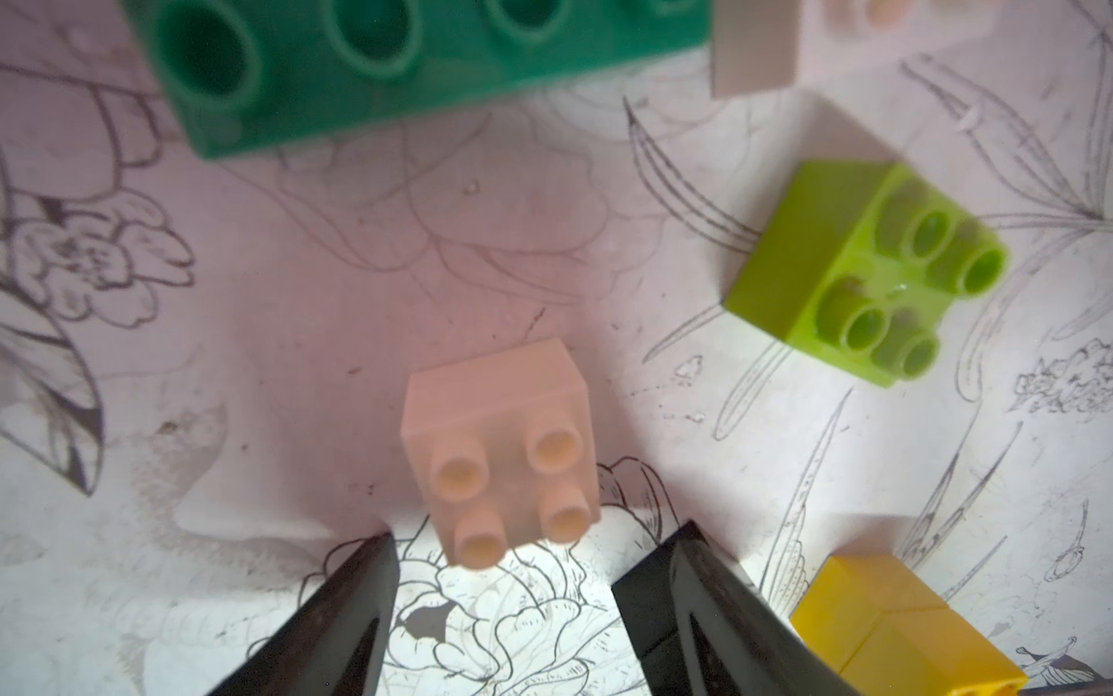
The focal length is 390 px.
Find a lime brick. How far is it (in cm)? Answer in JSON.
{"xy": [862, 270], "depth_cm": 6.7}
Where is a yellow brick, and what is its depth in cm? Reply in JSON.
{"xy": [893, 627], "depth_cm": 11.5}
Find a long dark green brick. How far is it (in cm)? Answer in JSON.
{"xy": [422, 59], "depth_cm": 4.4}
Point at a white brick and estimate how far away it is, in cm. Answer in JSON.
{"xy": [499, 434], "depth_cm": 6.5}
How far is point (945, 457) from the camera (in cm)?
12.7
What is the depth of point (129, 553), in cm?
8.3
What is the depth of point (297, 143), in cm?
6.1
